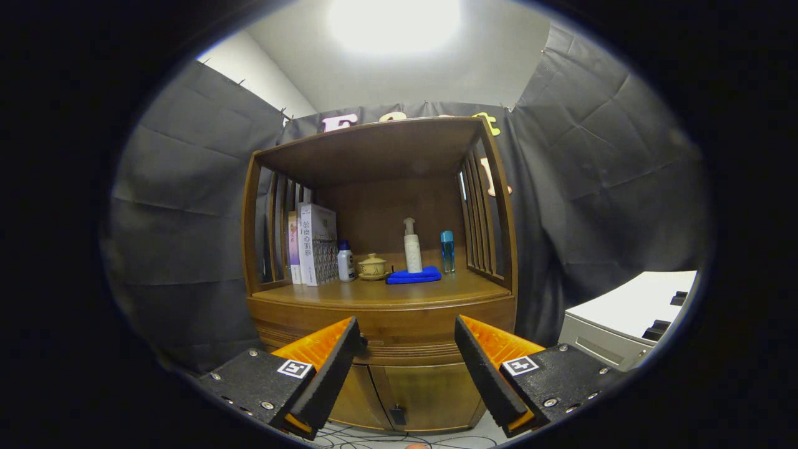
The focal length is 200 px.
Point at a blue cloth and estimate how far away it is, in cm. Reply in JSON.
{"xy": [431, 275], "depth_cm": 49.8}
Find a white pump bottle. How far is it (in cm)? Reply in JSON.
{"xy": [411, 239], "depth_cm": 58.7}
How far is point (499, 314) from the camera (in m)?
0.283
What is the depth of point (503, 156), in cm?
112.7
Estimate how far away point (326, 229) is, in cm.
58.6
